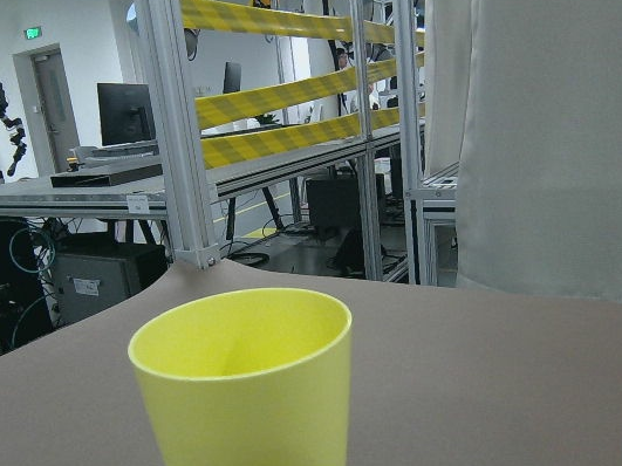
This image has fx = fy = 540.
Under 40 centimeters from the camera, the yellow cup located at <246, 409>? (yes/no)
yes
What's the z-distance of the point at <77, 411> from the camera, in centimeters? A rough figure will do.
Roughly 33 centimeters.
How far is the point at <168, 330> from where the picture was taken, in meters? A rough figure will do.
Roughly 0.22 meters from the viewpoint.
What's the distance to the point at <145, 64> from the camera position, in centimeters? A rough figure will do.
Roughly 51 centimeters from the viewpoint.
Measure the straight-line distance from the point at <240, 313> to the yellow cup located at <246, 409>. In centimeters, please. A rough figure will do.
7 centimeters
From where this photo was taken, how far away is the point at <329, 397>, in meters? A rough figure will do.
Approximately 0.19 meters.
